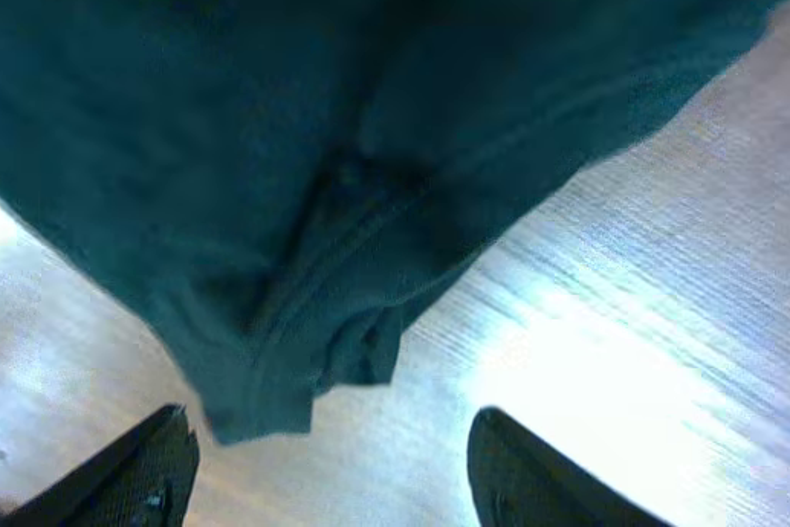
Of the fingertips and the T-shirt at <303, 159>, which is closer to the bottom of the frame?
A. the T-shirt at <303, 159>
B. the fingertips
B
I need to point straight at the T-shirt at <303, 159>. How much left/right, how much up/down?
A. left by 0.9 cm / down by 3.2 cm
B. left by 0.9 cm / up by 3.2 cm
B
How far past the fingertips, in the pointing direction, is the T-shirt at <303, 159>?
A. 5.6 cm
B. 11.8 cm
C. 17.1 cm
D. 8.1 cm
D
